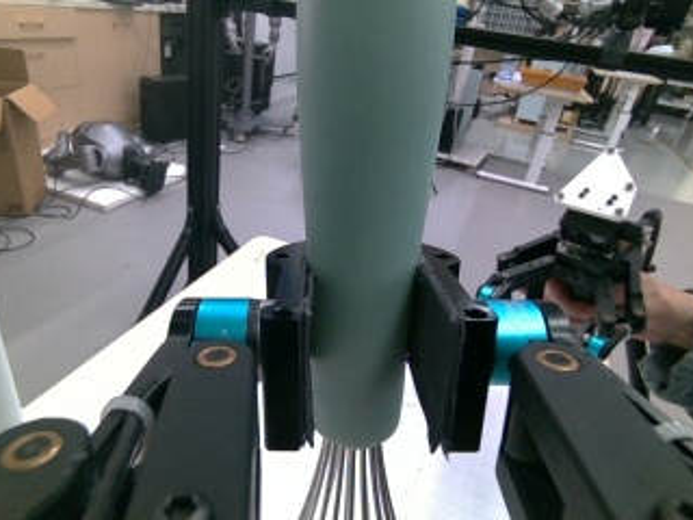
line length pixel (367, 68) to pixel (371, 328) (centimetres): 4.9
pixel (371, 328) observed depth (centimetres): 9.5
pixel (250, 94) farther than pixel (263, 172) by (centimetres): 88.5
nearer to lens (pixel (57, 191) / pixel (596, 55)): pixel (596, 55)
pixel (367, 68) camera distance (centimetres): 7.2
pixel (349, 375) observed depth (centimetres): 9.9
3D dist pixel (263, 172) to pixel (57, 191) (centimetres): 117.8
